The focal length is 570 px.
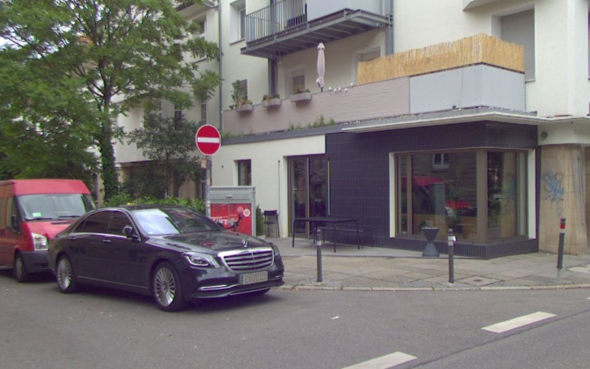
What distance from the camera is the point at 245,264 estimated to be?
7.93 meters

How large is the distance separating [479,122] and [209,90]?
1360 cm

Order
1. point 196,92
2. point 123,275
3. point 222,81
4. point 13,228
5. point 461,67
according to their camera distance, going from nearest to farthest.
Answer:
1. point 123,275
2. point 13,228
3. point 461,67
4. point 222,81
5. point 196,92

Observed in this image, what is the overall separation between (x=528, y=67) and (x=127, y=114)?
74.9 ft

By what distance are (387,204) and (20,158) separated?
12.7 m

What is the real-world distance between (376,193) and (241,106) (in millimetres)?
6683

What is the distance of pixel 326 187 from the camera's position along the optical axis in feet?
52.9

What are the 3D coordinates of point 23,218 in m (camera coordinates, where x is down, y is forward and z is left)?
(0.70, 12.01, 5.80)

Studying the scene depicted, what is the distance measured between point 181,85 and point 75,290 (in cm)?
1816

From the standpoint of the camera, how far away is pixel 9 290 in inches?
409

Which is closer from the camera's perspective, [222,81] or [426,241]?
[426,241]

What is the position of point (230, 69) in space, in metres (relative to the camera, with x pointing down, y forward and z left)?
(-4.69, 23.87, 2.73)

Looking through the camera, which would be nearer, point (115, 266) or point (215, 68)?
point (115, 266)

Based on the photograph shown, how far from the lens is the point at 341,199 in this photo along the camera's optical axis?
1565 centimetres

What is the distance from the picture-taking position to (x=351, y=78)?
728 inches

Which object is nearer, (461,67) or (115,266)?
(115,266)

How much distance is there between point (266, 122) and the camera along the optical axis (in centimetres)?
1862

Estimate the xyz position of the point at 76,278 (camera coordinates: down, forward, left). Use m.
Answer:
(1.59, 9.91, 3.86)

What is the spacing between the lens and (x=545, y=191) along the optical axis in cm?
1456

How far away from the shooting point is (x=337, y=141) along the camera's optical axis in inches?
619

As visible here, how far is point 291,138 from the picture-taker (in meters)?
17.3

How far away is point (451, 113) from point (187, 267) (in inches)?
282

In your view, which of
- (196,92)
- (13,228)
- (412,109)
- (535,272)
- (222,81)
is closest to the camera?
(535,272)
